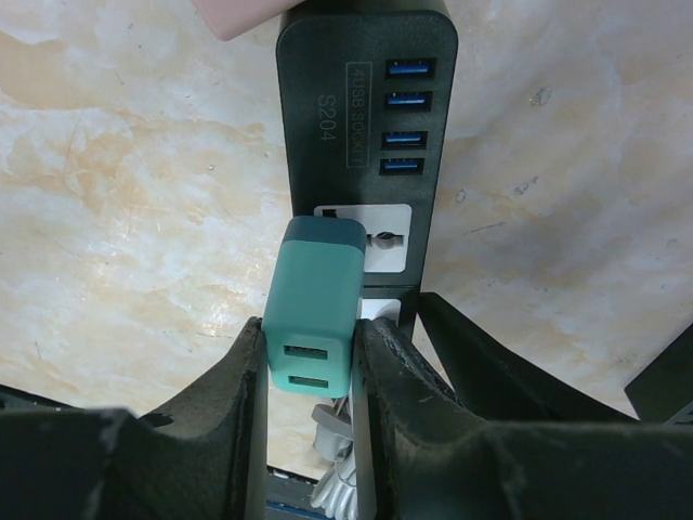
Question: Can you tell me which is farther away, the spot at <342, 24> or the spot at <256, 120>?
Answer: the spot at <256, 120>

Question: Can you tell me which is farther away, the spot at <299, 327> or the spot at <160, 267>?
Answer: the spot at <160, 267>

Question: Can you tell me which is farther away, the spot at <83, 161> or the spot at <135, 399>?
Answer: the spot at <135, 399>

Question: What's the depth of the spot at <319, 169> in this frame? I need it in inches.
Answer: approx. 6 inches

